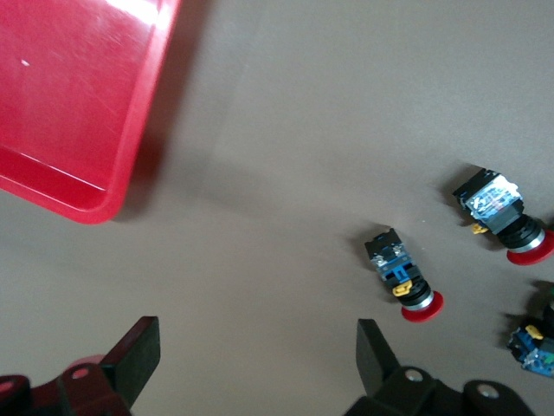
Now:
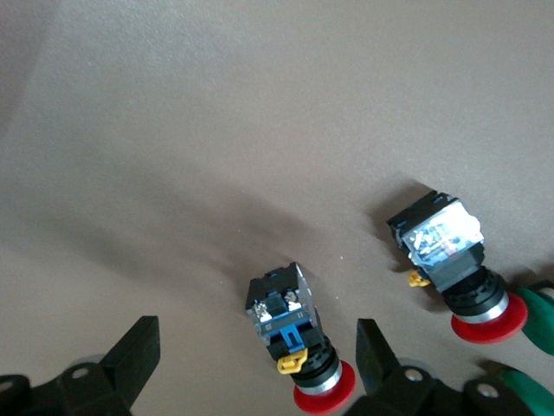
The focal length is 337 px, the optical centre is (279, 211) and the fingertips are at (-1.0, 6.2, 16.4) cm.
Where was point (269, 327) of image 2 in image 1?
[385, 268]
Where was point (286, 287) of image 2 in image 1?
[393, 243]
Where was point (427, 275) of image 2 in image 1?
[485, 224]
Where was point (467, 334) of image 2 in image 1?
[517, 260]
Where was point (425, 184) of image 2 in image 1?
[476, 165]
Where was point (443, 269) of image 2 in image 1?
[495, 219]
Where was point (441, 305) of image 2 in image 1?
[497, 245]
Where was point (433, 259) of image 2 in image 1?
[488, 214]
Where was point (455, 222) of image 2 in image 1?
[500, 188]
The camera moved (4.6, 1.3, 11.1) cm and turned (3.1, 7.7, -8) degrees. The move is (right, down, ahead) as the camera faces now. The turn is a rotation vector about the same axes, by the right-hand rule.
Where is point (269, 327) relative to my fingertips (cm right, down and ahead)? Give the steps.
Match in image 1: (385, 268)
Lens distortion: small
Without the rotation = (385, 268) rotated by (-3.1, -7.7, 8) degrees = (328, 296)
Disparity in x = 328 - 269 = 59 px
Pixels from centre = 328 - 279 = 49 px
Depth = (focal length × move right - pixels from centre × move ahead) / disparity = (337 × 4.6 - 49 × 11.1) / 59 = (1550.2 - 543.9) / 59 = 1006.3 / 59 = 17.1 cm
Right of the camera = (x - centre x) × depth / focal length = (269 - 279) × 17.1 / 337 = -0.5 cm
Down from the camera = (y - centre y) × depth / focal length = (327 - 211) × 17.1 / 337 = 5.9 cm
Offset = (right, down, depth) - fingertips = (-0.5, 5.9, 17.1) - (-1.0, 6.2, 16.4) = (0.5, -0.3, 0.7) cm
Between the fingers? maybe
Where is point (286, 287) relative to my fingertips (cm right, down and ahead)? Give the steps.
Match in image 1: (393, 243)
Lens distortion: small
Without the rotation = (393, 243) rotated by (-3.1, -7.7, 8) degrees = (339, 272)
Disparity in x = 339 - 286 = 53 px
Pixels from centre = 339 - 279 = 60 px
Depth = (focal length × move right - pixels from centre × move ahead) / disparity = (337 × 4.6 - 60 × 11.1) / 53 = (1550.2 - 666) / 53 = 884.2 / 53 = 16.7 cm
Right of the camera = (x - centre x) × depth / focal length = (286 - 279) × 16.7 / 337 = 0.3 cm
Down from the camera = (y - centre y) × depth / focal length = (287 - 211) × 16.7 / 337 = 3.8 cm
Offset = (right, down, depth) - fingertips = (0.3, 3.8, 16.7) - (-1.0, 6.2, 16.4) = (1.3, -2.4, 0.3) cm
Between the fingers? no
